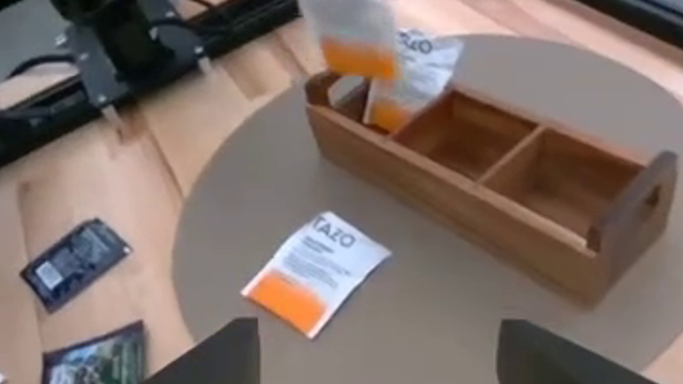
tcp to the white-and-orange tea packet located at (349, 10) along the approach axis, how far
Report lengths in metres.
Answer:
0.251 metres
